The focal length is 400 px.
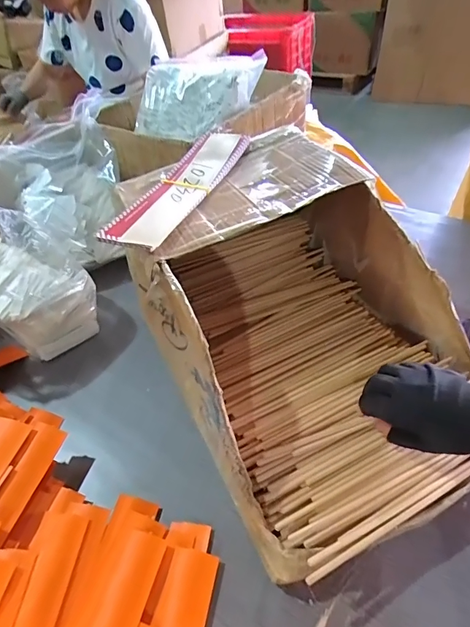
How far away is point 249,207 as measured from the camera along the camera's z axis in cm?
46.9

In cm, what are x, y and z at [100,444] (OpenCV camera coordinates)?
(-17.3, 16.9, 51.0)

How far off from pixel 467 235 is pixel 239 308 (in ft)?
1.546

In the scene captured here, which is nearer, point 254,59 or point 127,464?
point 127,464

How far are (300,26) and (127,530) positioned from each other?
7.817 ft

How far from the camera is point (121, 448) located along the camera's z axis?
19.54 inches

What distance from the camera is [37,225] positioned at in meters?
0.606

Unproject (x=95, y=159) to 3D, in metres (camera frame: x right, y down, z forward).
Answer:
(-0.275, -0.303, 0.778)

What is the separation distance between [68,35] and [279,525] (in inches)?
60.39

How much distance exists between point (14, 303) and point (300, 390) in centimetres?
39.5

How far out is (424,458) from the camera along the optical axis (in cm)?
39.8

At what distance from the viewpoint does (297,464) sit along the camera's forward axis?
398 mm

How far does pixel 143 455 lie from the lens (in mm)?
478

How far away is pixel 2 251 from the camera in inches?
24.15

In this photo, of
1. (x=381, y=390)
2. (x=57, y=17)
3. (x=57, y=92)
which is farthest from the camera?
(x=57, y=92)

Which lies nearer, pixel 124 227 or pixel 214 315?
pixel 124 227

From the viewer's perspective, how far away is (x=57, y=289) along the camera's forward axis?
572 millimetres

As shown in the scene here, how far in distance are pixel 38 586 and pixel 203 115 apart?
0.746 metres

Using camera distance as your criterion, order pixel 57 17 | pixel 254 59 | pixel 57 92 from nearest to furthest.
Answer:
pixel 254 59 < pixel 57 17 < pixel 57 92

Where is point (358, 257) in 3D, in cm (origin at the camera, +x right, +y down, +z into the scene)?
(17.5, -8.0, 56.3)

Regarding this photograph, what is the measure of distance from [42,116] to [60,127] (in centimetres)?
147.4

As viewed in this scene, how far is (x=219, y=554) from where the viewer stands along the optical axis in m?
0.401

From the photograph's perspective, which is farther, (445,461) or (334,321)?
(334,321)
